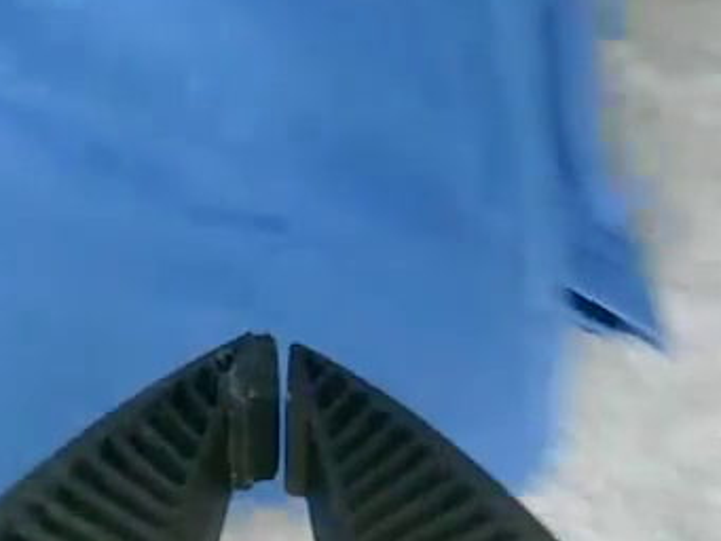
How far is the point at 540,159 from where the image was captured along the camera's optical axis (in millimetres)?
187

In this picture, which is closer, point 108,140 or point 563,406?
point 108,140

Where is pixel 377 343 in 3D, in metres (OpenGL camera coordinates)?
(0.003, -0.015, -0.199)

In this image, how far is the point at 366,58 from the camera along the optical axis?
0.176m

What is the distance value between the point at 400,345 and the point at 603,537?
6.9 centimetres

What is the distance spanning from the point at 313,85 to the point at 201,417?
0.262ft

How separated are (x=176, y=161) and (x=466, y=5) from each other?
0.062 meters

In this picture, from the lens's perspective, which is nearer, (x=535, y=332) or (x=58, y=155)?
(x=58, y=155)

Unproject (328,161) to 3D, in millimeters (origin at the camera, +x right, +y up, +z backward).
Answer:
(-6, 21, -183)

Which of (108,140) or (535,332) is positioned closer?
(108,140)

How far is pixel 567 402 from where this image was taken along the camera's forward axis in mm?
209

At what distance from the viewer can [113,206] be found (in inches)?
7.18

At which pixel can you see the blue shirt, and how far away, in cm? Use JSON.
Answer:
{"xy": [134, 83], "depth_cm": 17.4}

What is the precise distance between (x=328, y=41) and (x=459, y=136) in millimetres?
31

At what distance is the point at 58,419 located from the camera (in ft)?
0.652

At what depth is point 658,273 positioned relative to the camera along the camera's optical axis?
0.198 m

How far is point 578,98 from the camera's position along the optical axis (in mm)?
183

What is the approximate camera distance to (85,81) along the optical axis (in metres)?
0.173
